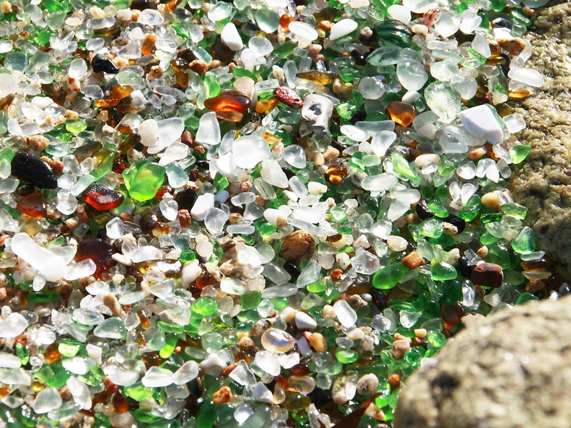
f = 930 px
Estimate the camera's range to the tumbled glass pebble located at column 229, row 102. A rough figure will do. Answer in a sentence.
=> It's 35 cm away.
What's the camera depth reading for the point at column 546, row 217? A rough figure will do. Answer in a sentence.
=> The depth is 33 cm.
Camera-to-point at column 228, row 271 range? A rough figure will do. Answer in a sentence.
=> It's roughly 32 cm from the lens.
Camera distance of the point at column 27, row 208? A rough figure will do. Tell me briefly.
=> 33 cm or so.
depth from camera for the point at column 538, row 250
A rough figure will do. Answer in a sentence.
=> The point at column 538, row 250 sits about 33 cm away.
Please give distance of the point at column 538, row 250 from the tumbled glass pebble located at column 229, row 102. A rough figure will do. Answer in a sentence.
=> I'd say 12 cm.
